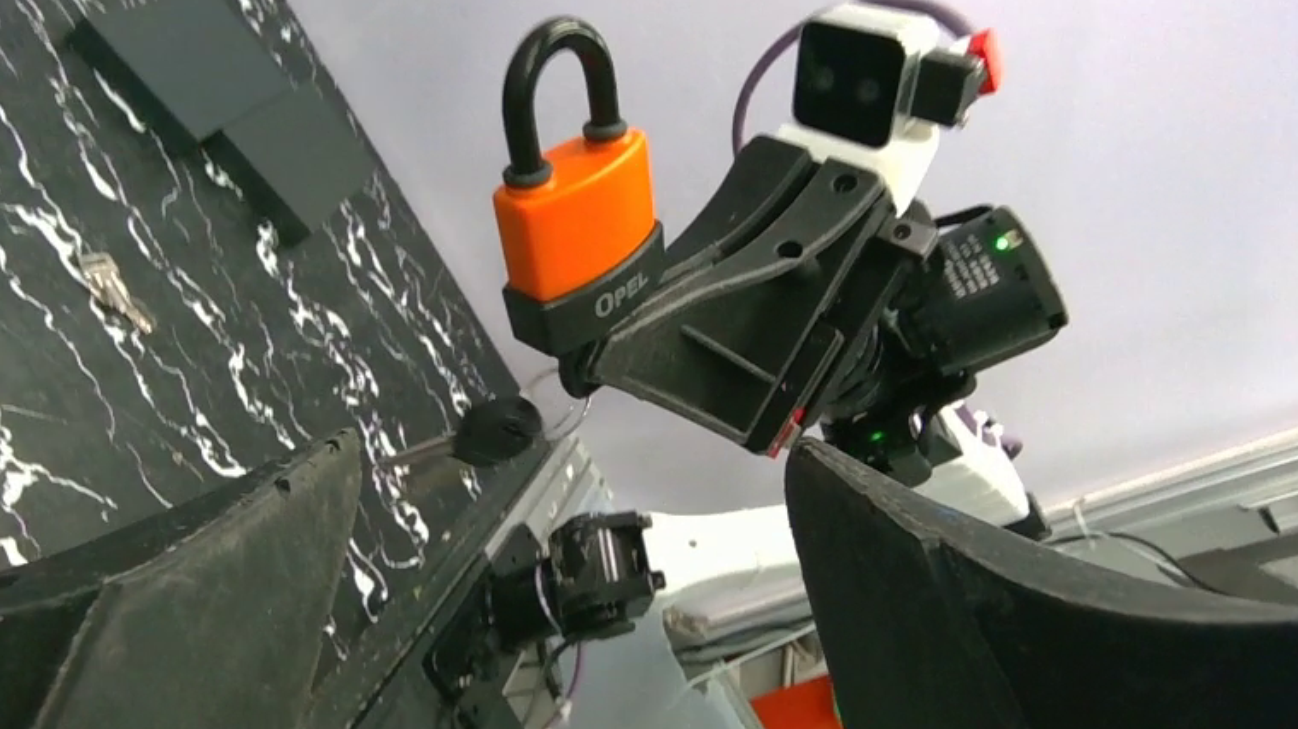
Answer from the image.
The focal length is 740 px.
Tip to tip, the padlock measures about 76mm.
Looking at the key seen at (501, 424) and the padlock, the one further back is the key.
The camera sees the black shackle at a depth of 149mm.
